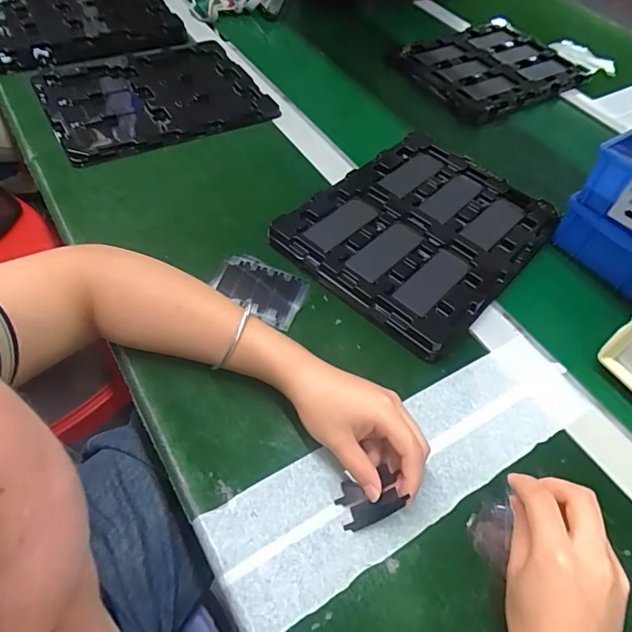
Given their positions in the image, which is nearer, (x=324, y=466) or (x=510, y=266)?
(x=324, y=466)

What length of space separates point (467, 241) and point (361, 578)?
13.60 inches

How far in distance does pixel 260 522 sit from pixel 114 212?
1.170ft

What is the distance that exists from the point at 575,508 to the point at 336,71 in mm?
752

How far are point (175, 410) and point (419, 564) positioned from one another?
0.713 ft

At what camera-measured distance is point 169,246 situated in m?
0.514

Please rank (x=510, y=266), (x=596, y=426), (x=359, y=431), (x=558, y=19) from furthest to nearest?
(x=558, y=19), (x=510, y=266), (x=596, y=426), (x=359, y=431)

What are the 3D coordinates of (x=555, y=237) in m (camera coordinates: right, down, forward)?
(0.270, -0.089, 0.530)

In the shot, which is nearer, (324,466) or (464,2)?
(324,466)

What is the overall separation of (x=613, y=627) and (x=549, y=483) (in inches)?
3.19

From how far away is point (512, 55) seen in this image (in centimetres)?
85.2

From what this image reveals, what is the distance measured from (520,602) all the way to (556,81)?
0.790m

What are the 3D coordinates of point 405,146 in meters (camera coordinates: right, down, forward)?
(0.114, -0.217, 0.599)

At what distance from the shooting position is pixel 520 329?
472 millimetres

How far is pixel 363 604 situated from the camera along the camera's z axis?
31.5cm

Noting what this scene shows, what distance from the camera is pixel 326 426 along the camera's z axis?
0.344m

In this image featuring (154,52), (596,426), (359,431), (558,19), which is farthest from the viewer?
(558,19)

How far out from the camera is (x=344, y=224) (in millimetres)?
505

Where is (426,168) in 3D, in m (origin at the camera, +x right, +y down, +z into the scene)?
(0.138, -0.185, 0.586)

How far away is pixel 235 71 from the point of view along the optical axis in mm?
709

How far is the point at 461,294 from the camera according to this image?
0.464 meters

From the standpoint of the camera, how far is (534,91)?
748mm

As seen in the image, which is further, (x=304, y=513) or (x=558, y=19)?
(x=558, y=19)
